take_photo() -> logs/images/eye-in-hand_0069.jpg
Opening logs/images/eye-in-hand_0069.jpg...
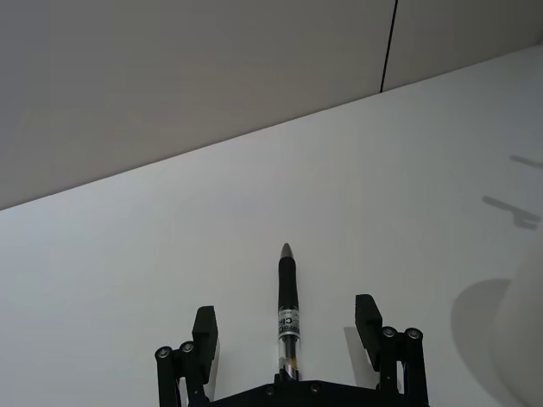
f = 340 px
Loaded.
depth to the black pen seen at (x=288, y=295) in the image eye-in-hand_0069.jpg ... 20.8 cm
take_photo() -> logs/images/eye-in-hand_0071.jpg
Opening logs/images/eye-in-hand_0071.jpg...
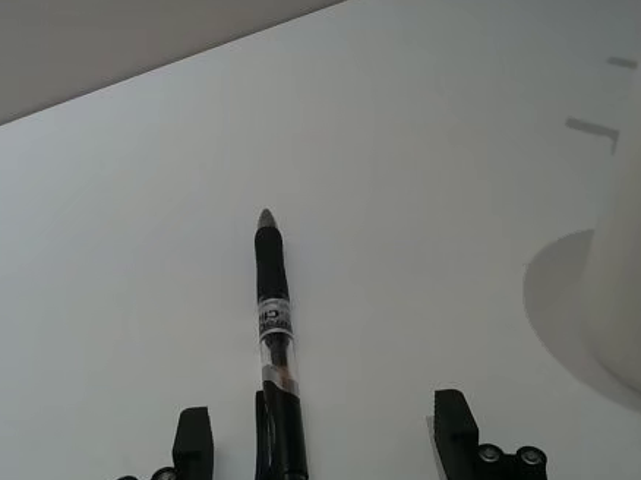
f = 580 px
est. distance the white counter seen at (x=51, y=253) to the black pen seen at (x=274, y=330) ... 10.5 cm
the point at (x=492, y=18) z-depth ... 42.4 cm
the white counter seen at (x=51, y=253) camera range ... 23.8 cm
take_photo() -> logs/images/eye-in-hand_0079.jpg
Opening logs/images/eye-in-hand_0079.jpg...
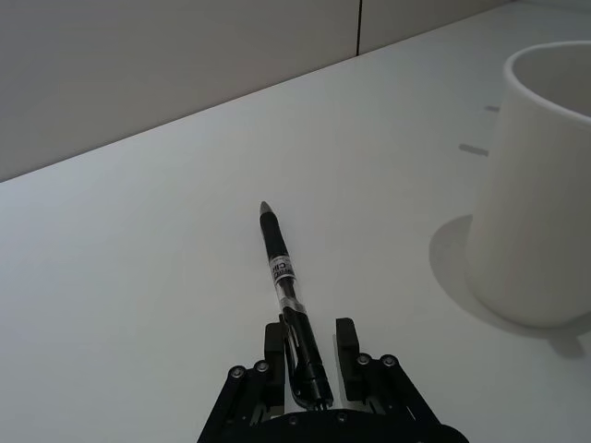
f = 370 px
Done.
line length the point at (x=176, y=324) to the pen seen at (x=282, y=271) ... 6.3 cm
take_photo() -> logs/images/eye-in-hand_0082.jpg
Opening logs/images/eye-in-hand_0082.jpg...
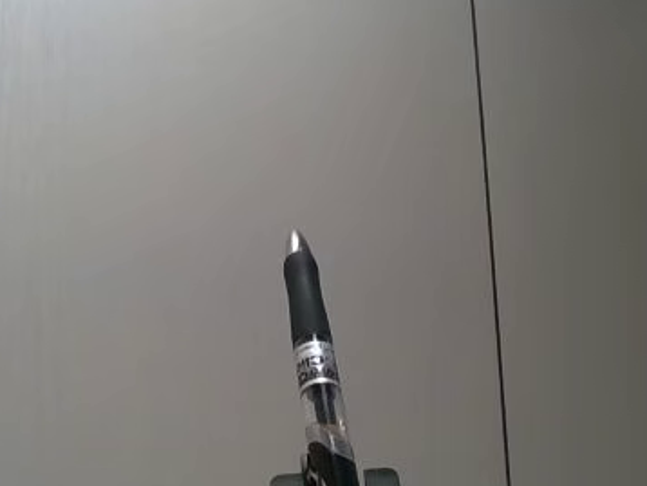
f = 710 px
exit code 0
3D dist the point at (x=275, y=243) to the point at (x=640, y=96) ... 53.4 cm
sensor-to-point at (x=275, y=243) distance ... 48.6 cm
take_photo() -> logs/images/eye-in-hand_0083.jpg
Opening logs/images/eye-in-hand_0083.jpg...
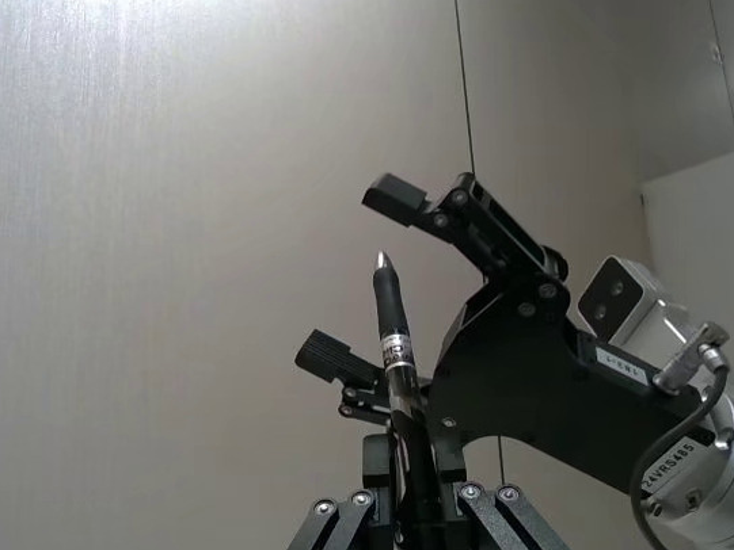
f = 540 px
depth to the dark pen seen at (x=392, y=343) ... 17.2 cm
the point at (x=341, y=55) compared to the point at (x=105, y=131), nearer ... the point at (x=105, y=131)
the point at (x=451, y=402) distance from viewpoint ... 21.4 cm
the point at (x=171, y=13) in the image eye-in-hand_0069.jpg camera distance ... 27.9 cm
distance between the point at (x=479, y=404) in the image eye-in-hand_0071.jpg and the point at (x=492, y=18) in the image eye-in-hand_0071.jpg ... 32.3 cm
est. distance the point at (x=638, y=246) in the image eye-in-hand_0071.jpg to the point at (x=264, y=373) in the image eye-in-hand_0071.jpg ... 12.2 cm
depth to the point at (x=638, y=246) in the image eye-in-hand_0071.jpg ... 16.5 cm
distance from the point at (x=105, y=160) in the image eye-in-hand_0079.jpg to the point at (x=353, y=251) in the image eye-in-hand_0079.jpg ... 21.4 cm
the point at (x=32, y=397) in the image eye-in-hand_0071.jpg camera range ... 19.3 cm
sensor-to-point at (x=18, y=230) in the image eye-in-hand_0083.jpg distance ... 36.5 cm
